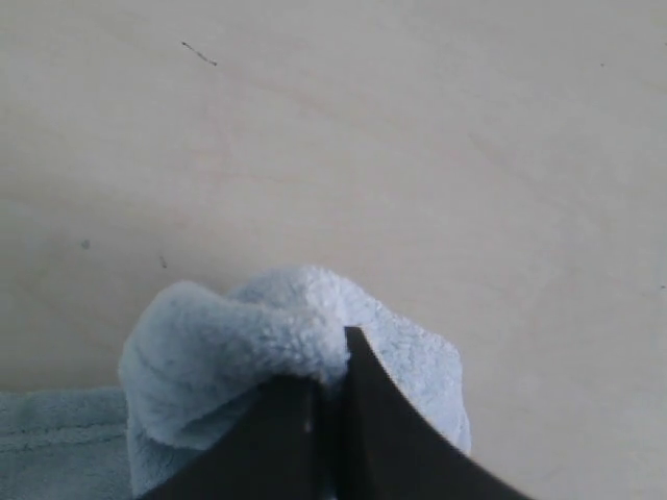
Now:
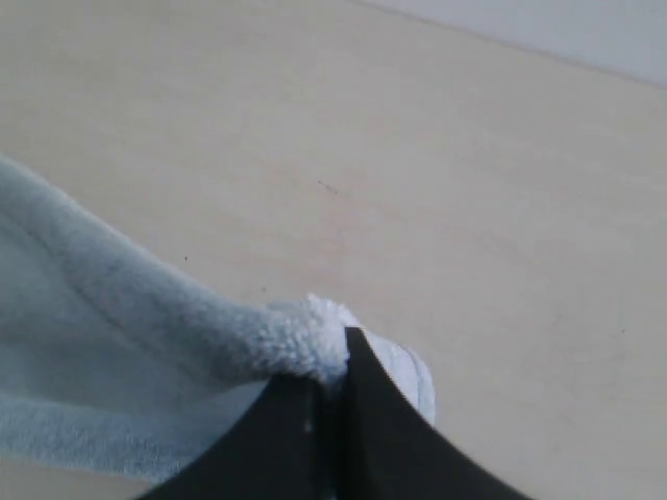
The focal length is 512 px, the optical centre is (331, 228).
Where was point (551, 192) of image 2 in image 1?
[567, 54]
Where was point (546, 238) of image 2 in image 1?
[554, 134]
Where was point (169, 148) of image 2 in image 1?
out of view
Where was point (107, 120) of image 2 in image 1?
out of view
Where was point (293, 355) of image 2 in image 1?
moved
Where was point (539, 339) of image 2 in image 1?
[531, 301]
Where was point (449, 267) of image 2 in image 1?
[399, 189]
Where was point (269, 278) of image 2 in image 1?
[83, 220]
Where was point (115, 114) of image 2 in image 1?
out of view
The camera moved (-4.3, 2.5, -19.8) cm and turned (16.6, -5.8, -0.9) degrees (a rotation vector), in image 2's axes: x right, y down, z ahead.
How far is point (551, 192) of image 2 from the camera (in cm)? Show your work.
Match in image 1: (567, 54)
Lens distortion: small
Without the rotation = (567, 54) rotated by (-16.6, 5.8, 0.9) degrees = (620, 208)
Disparity in x = 620 - 551 = 69 px
Pixels from centre = 620 - 331 = 289 px
Depth = (focal length * move right - pixels from centre * move ahead) / disparity = (512 * (-4.3) - 289 * (-19.8)) / 69 = (-2201.6 - (-5722.2)) / 69 = 3520.6 / 69 = 51.0 cm
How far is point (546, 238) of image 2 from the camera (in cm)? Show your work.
Match in image 1: (554, 134)
Lens distortion: small
Without the rotation = (554, 134) rotated by (-16.6, 5.8, 0.9) degrees = (617, 287)
Disparity in x = 617 - 546 = 71 px
Pixels from centre = 617 - 331 = 286 px
Depth = (focal length * move right - pixels from centre * move ahead) / disparity = (512 * (-4.3) - 286 * (-19.8)) / 71 = (-2201.6 - (-5662.8)) / 71 = 3461.2 / 71 = 48.7 cm
